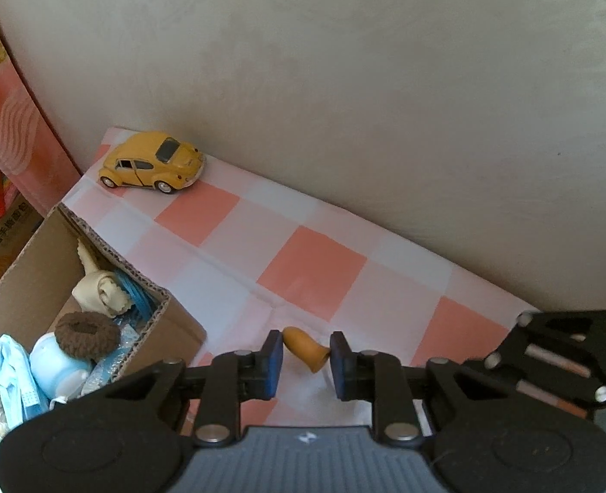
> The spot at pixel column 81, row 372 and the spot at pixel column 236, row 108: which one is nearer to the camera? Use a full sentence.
Depth-wise, of the spot at pixel column 81, row 372 and the spot at pixel column 236, row 108, the nearer is the spot at pixel column 81, row 372.
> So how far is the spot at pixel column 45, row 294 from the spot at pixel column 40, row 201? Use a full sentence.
The vector from the spot at pixel column 45, row 294 to the spot at pixel column 40, row 201 has a length of 55.9cm.
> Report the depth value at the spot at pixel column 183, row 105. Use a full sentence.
The distance from the camera to the spot at pixel column 183, row 105 is 25.2cm.
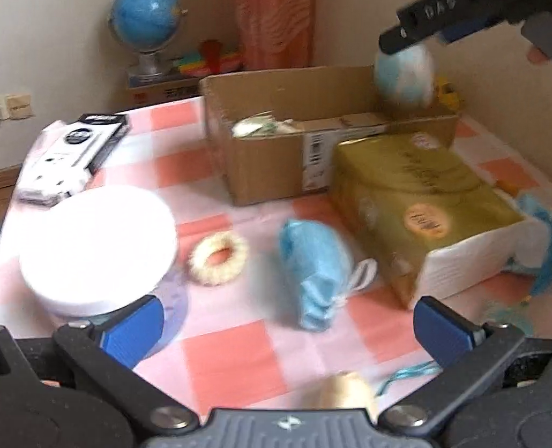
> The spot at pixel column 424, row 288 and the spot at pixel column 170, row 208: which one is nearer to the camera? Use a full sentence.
Depth-wise, of the spot at pixel column 424, row 288 and the spot at pixel column 170, row 208, the nearer is the spot at pixel column 424, row 288.
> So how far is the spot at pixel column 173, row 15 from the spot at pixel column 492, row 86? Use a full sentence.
The vector from the spot at pixel column 173, row 15 to the spot at pixel column 492, row 86 has a length of 86.8cm.
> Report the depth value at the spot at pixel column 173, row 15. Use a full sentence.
The distance from the camera to the spot at pixel column 173, row 15 is 97.1cm.
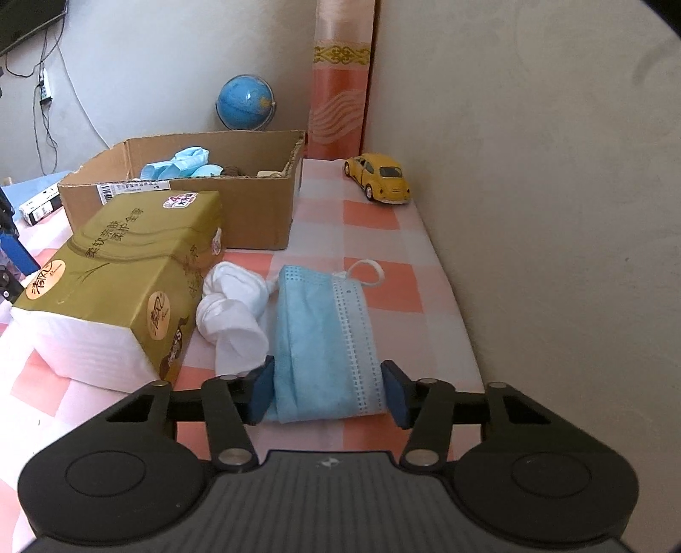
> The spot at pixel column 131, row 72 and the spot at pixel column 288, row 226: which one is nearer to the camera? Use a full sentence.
Depth-wise, of the spot at pixel column 131, row 72 and the spot at pixel column 288, row 226, the nearer is the spot at pixel column 288, row 226.
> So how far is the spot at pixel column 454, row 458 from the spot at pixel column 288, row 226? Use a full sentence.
The vector from the spot at pixel column 454, row 458 to the spot at pixel column 288, row 226 has a length of 19.7cm.
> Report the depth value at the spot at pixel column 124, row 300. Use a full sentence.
The distance from the camera to the spot at pixel column 124, row 300 is 11.9cm.
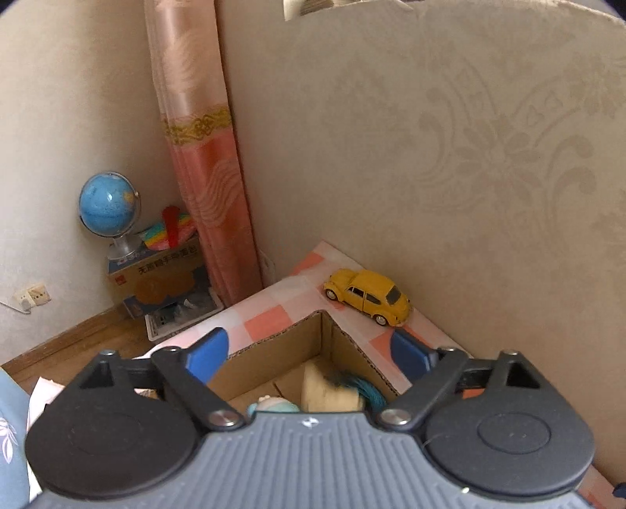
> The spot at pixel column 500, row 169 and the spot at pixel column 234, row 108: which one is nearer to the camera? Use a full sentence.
Depth-wise, of the spot at pixel column 500, row 169 and the spot at pixel column 234, row 108, the nearer is the spot at pixel column 500, row 169.
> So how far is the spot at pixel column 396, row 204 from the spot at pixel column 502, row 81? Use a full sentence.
The vector from the spot at pixel column 396, row 204 to the spot at pixel column 502, row 81 has a length of 18.9cm.
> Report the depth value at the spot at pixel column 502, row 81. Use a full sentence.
The distance from the camera to the spot at pixel column 502, row 81 is 15.5cm.
